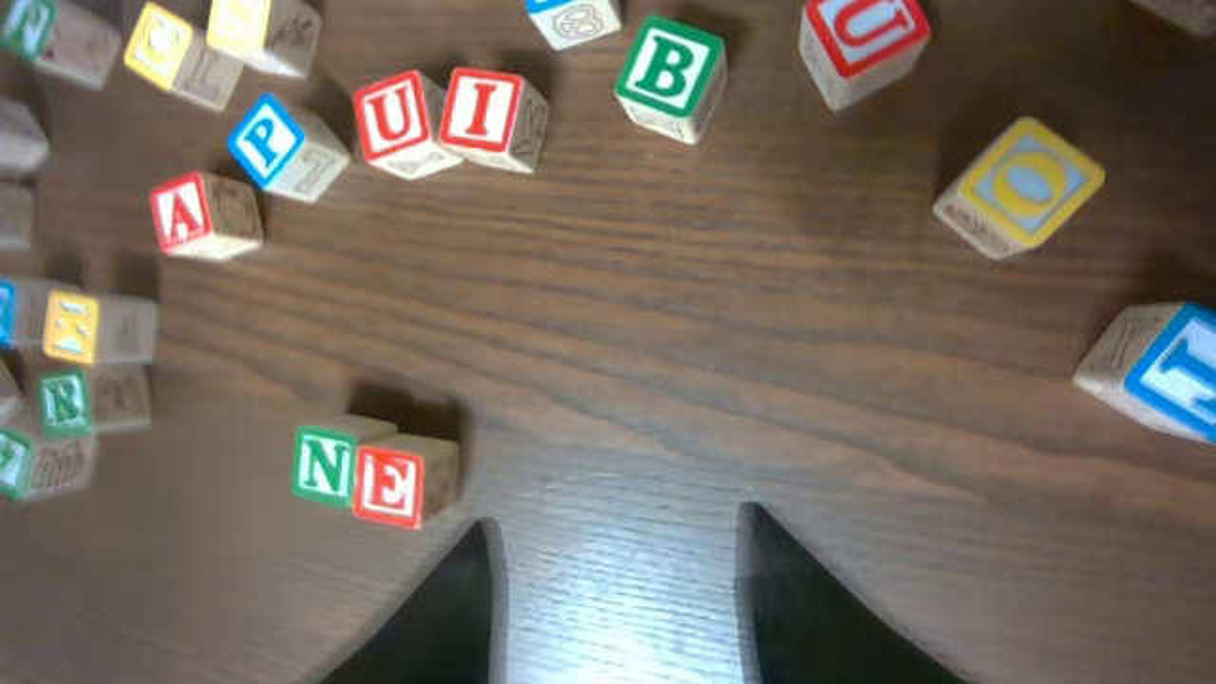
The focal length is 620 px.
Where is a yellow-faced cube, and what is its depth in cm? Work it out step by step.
Position in the image: (73, 310)
Endpoints: (68, 360), (75, 294)
Apparent span = √((75 − 68)² + (360 − 294)²) = 66 px
Physical span ≈ 3.1 cm
Distance from the camera = focal length × physical span ÷ apparent span = 620 × 3.1 ÷ 66 = 29.1 cm
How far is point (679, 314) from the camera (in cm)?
24.2
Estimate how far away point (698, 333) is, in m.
0.241
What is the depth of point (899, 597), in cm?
22.3
